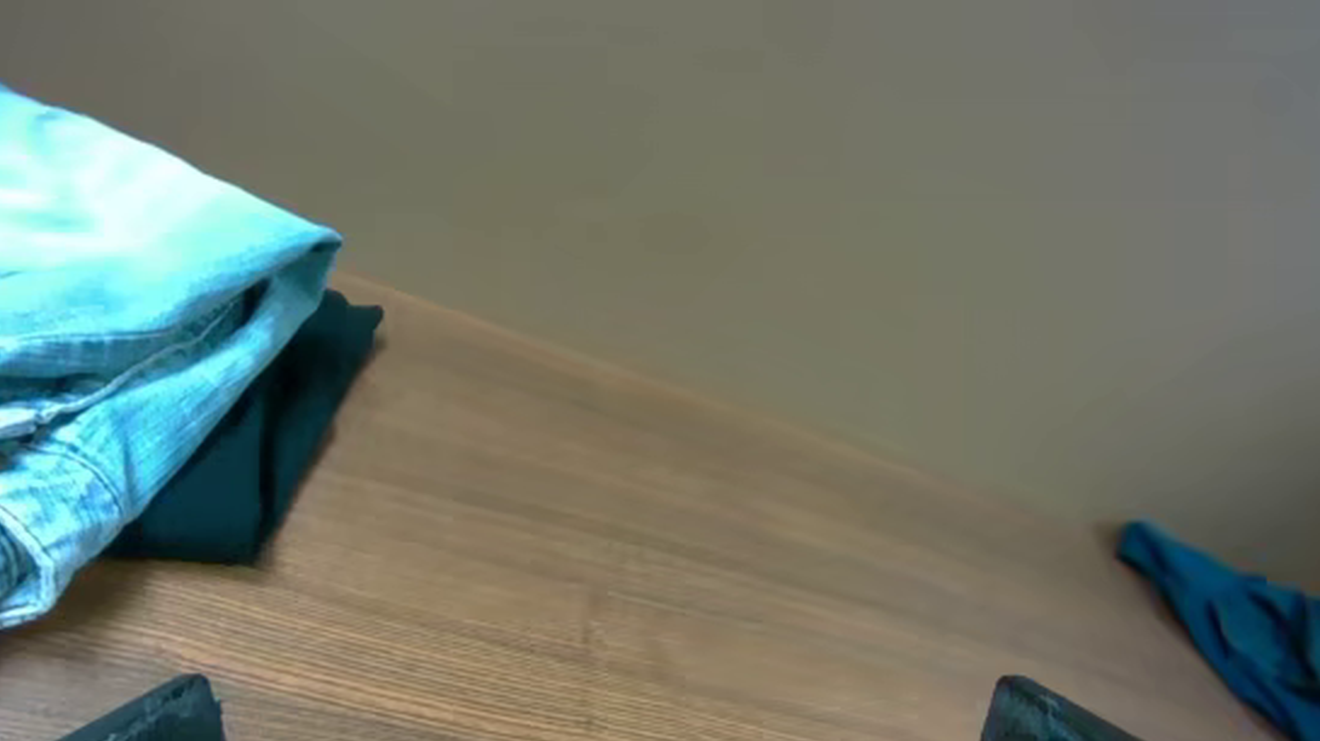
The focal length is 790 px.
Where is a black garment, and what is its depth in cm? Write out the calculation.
Position in the image: (248, 449)
Opposite edges: (226, 416), (302, 480)
Apparent size = √((302 − 226)² + (480 − 416)²) = 99 px
True size ≈ 4.5 cm
Distance from the camera = focal length × true size / apparent size = 790 × 4.5 / 99 = 35.9 cm
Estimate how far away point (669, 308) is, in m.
0.615
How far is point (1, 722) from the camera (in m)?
0.234
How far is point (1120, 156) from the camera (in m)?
0.559
